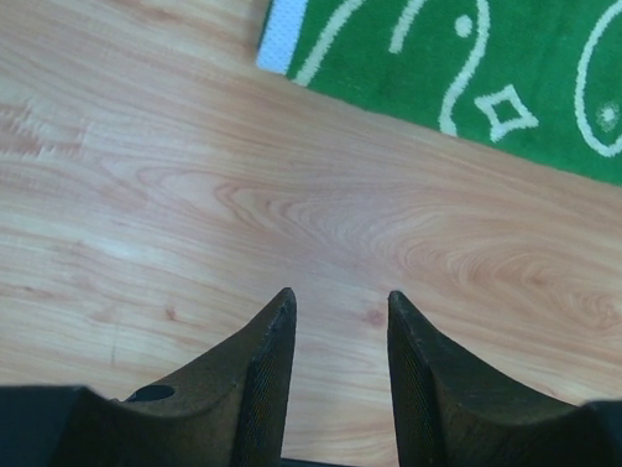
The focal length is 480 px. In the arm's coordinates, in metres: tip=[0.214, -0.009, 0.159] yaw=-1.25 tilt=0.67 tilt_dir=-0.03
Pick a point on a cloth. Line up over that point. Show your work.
Cloth: pixel (486, 40)
Spot straight below the gripper: (277, 213)
Offset right in the image ≈ 0.128 m
Offset up in the image ≈ 0.103 m
Image right, in the arm's axes = (cos(yaw), sin(yaw)) = (cos(-1.25), sin(-1.25)) = (0.315, -0.949)
Image up, in the arm's axes = (-sin(yaw), cos(yaw)) = (0.949, 0.315)
Move = offset right × image right + offset up × image up = 0.128 × (0.315, -0.949) + 0.103 × (0.949, 0.315) = (0.138, -0.089) m
Goal = tip + move = (0.214, -0.009) + (0.138, -0.089) = (0.352, -0.098) m
Length of the move = √(0.138² + (-0.089)²) = 0.164 m
Lined up to begin with (within 0.02 m)? 0.164 ≥ 0.02, so no
